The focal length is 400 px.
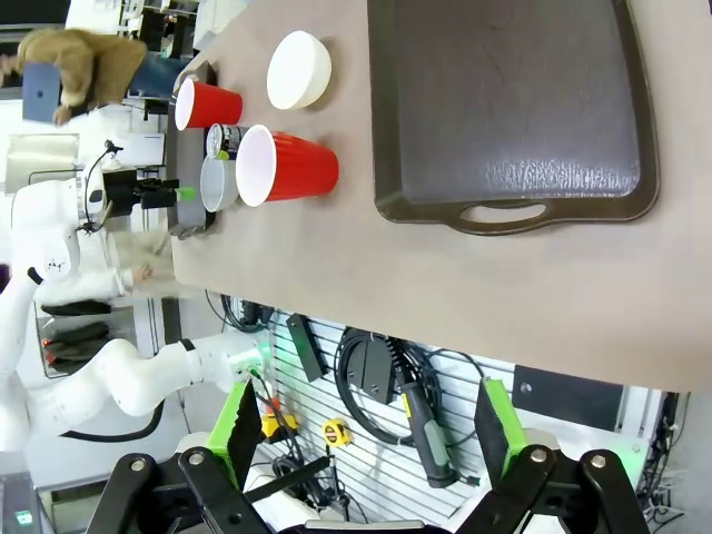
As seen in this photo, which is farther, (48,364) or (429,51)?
(48,364)

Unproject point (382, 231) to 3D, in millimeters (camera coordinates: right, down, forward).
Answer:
(24, -51, 467)

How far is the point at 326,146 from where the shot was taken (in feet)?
1.726

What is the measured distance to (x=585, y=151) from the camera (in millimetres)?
284

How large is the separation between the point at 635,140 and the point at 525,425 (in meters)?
0.388

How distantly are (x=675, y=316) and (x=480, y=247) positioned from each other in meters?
0.193

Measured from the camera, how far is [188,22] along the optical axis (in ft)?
7.214

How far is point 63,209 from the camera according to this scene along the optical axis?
529 millimetres

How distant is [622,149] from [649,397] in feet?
0.987

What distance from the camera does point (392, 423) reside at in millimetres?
698

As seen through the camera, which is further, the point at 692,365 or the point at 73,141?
the point at 73,141

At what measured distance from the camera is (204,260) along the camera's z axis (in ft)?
2.910

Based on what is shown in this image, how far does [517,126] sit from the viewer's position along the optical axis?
325mm

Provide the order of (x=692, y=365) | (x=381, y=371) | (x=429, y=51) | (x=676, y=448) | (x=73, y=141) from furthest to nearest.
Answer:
1. (x=73, y=141)
2. (x=676, y=448)
3. (x=381, y=371)
4. (x=429, y=51)
5. (x=692, y=365)

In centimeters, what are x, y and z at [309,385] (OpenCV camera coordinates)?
(-11.6, 24.5, 87.7)

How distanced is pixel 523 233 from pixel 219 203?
0.523 metres

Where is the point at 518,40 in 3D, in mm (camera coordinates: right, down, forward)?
(144, -215, 306)

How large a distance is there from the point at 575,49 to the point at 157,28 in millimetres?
2934

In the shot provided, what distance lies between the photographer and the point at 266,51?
0.621m

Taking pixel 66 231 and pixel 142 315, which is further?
pixel 142 315

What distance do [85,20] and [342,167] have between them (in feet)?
9.019

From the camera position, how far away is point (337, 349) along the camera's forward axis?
0.747m

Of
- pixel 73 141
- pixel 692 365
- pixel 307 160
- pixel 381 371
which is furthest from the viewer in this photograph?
pixel 73 141
